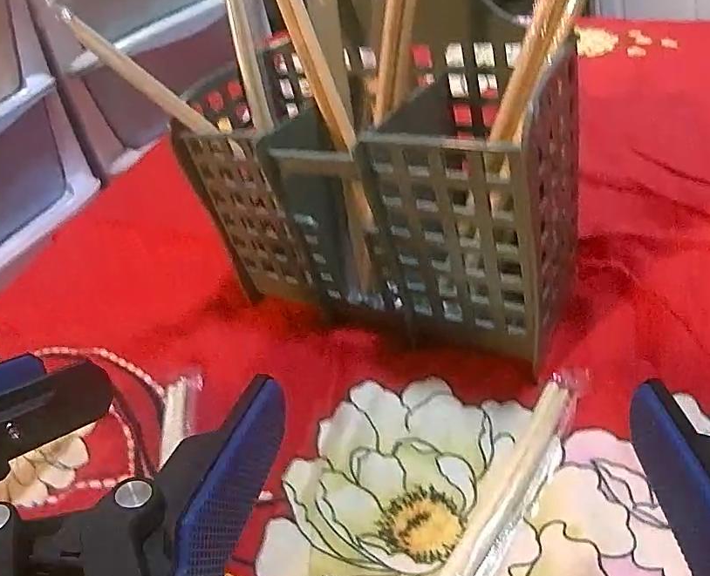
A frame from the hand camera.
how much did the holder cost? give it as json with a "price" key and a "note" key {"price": null, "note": "can't tell the price from a photo"}
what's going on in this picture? a gripper with blue-padded fingers is over a red floral cloth, near some wrapped sticks and a divided holder with more sticks standing in it.
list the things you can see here there's a gridded holder, wooden-looking sticks, clear wrapping, a red floral cloth, pale drawers or bins and blue and black gripper fingers.
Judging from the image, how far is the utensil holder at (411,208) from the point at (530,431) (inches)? 3.8 inches
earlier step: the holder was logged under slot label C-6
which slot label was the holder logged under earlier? slot C-6
